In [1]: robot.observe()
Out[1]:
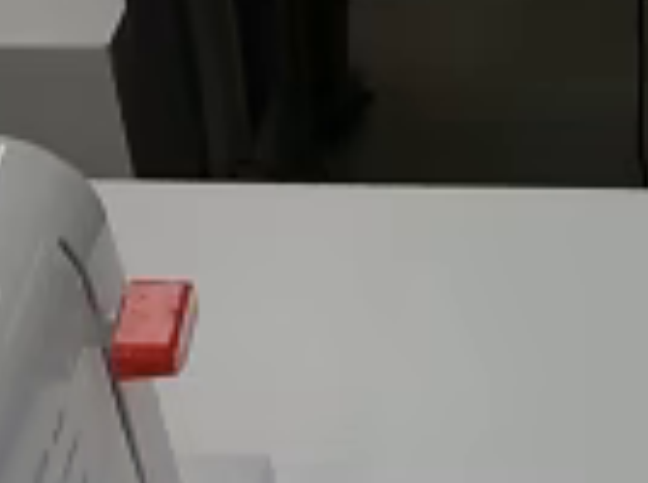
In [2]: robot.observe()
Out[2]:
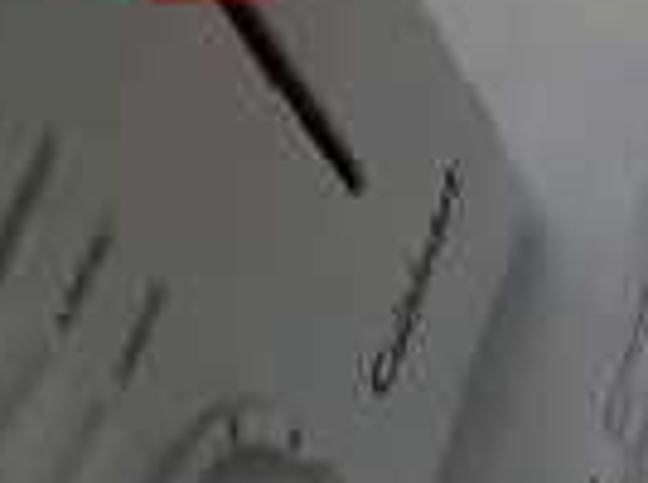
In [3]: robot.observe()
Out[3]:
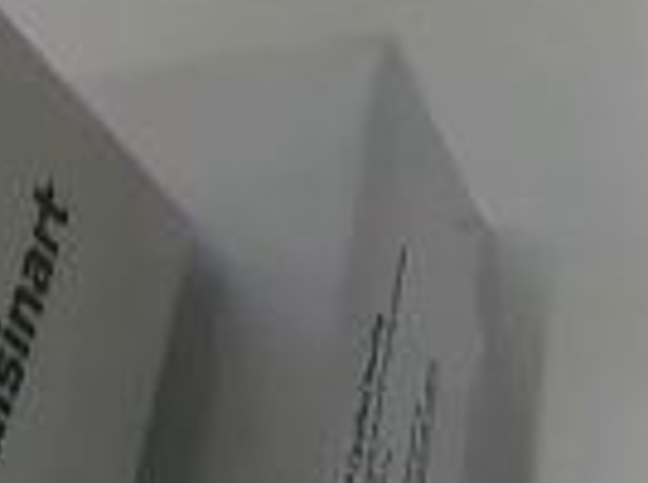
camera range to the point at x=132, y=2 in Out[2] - 18.9 centimetres.
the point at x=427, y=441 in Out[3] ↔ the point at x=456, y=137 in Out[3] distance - 8.8 centimetres.
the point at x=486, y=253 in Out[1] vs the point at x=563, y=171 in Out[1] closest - The point at x=486, y=253 in Out[1].
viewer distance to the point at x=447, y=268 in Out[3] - 24.6 centimetres.
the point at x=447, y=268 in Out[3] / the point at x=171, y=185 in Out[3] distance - 4.7 centimetres.
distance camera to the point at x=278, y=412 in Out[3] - 20.4 centimetres.
